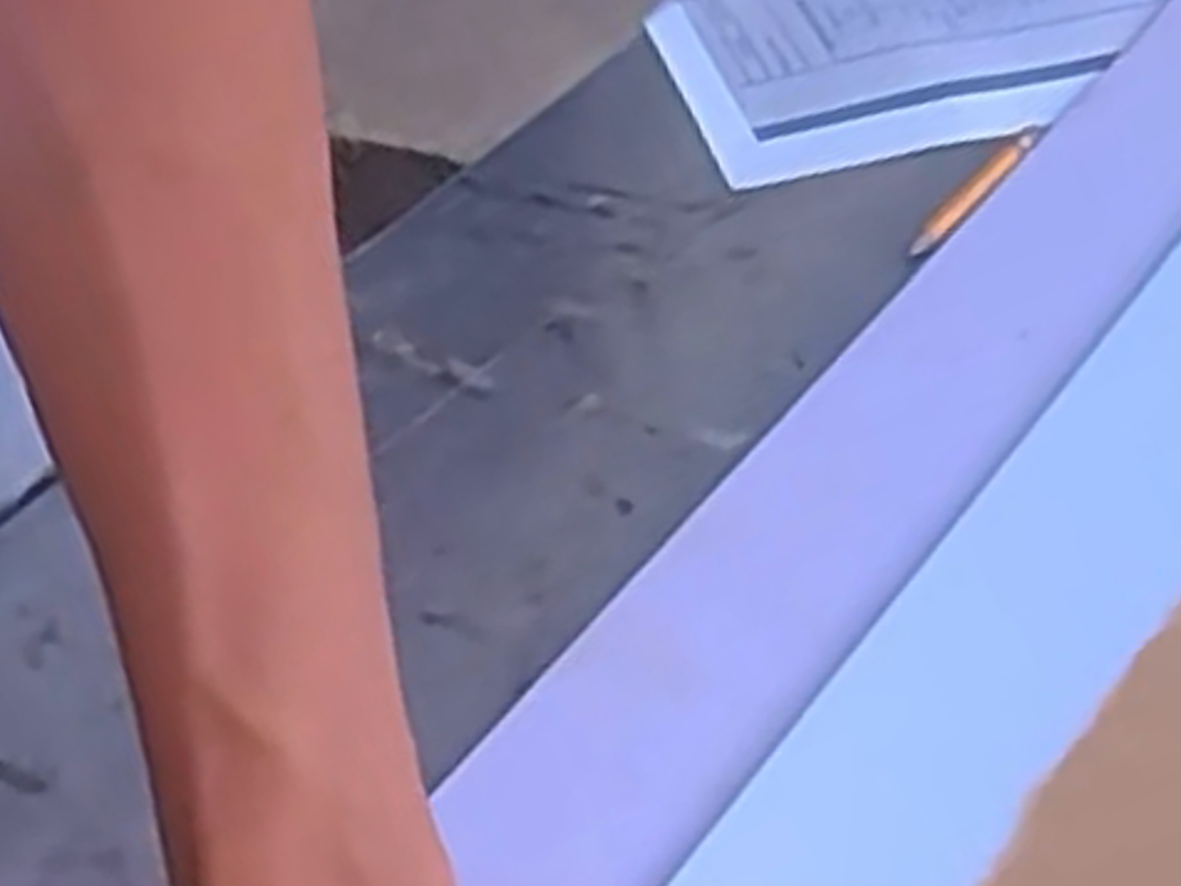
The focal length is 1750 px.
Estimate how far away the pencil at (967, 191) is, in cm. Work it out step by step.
Edges: (1034, 132), (908, 257)
Actual span across the view ≈ 6.2 cm
Span in the image = √((1034 − 908)² + (257 − 132)²) = 177 px
Depth = focal length × actual span / span in the image = 1750 × 6.2 / 177 = 61.3 cm
